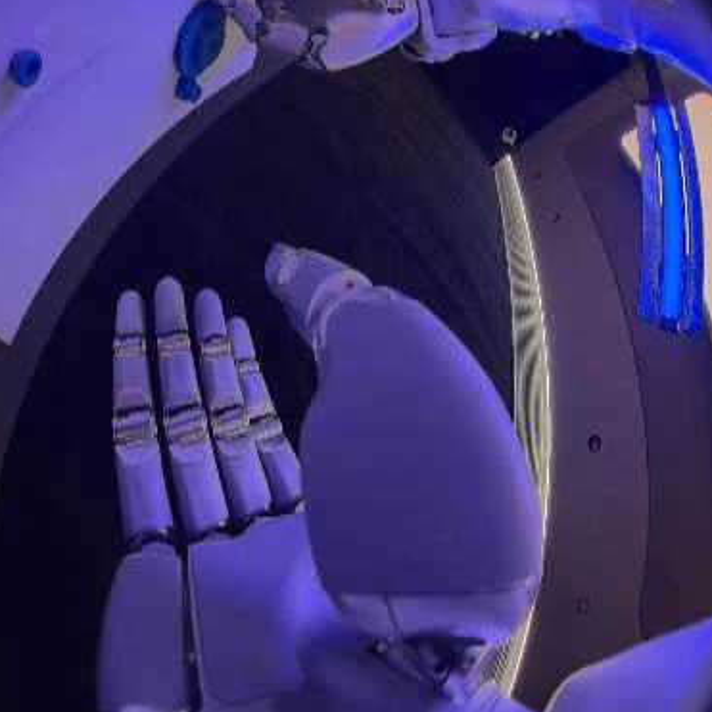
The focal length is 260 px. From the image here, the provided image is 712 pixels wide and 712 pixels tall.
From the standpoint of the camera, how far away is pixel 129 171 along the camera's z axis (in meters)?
0.15

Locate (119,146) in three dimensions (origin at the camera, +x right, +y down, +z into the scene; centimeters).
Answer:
(-18.4, -13.9, 12.3)

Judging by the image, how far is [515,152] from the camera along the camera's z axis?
2.16 meters

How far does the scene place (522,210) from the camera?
6.671 ft

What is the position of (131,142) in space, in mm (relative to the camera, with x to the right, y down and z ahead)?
(-185, -150, 135)

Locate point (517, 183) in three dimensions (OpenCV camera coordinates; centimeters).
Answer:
(164.8, -135.9, 211.7)

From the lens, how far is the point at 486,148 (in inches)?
90.05

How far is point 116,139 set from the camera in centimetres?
11.4

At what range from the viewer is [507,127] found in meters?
2.02

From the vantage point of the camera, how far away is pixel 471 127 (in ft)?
6.99

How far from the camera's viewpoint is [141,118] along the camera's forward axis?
12.9 cm

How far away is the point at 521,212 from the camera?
2051mm
